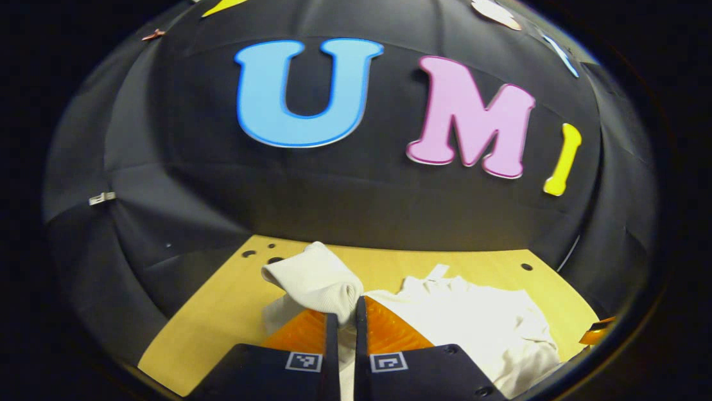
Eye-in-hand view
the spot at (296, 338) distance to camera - 75 millimeters
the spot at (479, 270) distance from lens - 510 millimeters
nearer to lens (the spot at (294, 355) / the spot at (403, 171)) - the spot at (294, 355)
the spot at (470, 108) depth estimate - 386 millimeters
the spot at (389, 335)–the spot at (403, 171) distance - 434 millimeters
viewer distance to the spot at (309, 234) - 573 millimeters
